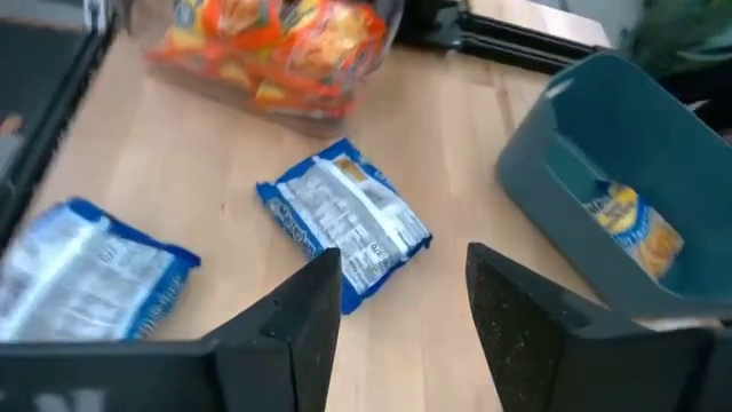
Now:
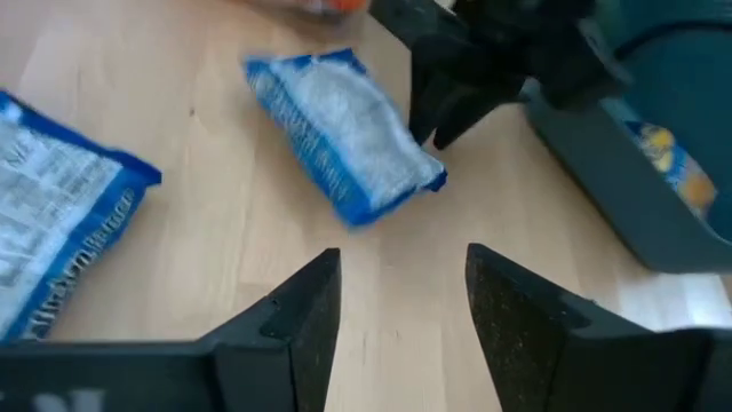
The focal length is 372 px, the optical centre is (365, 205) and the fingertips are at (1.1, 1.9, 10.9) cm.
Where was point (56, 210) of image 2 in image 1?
[131, 291]
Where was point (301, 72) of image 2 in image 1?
[304, 176]
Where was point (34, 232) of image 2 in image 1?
[117, 308]
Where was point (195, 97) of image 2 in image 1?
[224, 193]
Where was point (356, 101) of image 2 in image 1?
[352, 185]
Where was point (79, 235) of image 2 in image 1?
[145, 308]
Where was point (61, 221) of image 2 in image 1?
[134, 299]
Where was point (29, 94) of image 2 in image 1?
[113, 208]
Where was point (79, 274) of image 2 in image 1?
[146, 337]
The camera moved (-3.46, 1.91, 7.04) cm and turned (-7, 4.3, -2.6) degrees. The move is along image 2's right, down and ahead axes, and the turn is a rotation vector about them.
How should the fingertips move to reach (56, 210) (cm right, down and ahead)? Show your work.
In image 1: (131, 291)
Lens distortion: small
With the camera's turn undone = (131, 291) rotated by (7, -4.3, 2.6) degrees = (92, 236)
Parallax in x = 92 − 56 = 36 px
Pixels from centre = 92 − 365 = -273 px
Depth = (focal length × move right − pixels from centre × move ahead) / parallax = (372 × (-3.46) − (-273) × 7.04) / 36 = (-1287.12 − (-1921.92)) / 36 = 634.8 / 36 = 17.6 cm
Right of the camera ≈ -14.8 cm
Down from the camera ≈ 0.2 cm
Offset = (right, down, depth) − fingertips = (-14.8, 0.2, 17.6) − (1.1, 1.9, 10.9) = (-15.9, -1.7, 6.7) cm
Between the fingers? no
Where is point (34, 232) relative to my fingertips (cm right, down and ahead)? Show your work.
In image 1: (117, 308)
Lens distortion: small
With the camera's turn undone = (117, 308) rotated by (7, -4.3, 2.6) degrees = (78, 253)
Parallax in x = 78 − 34 = 44 px
Pixels from centre = 78 − 365 = -287 px
Depth = (focal length × move right − pixels from centre × move ahead) / parallax = (372 × (-3.46) − (-287) × 7.04) / 44 = (-1287.12 − (-2020.48)) / 44 = 733.36 / 44 = 16.7 cm
Right of the camera = (x − centre x) × depth / focal length = (34 − 365) × 16.7 / 372 = -14.9 cm
Down from the camera = (y − centre y) × depth / focal length = (232 − 205) × 16.7 / 372 = 1.2 cm
Offset = (right, down, depth) − fingertips = (-14.9, 1.2, 16.7) − (1.1, 1.9, 10.9) = (-16.0, -0.7, 5.8) cm
Between the fingers? no
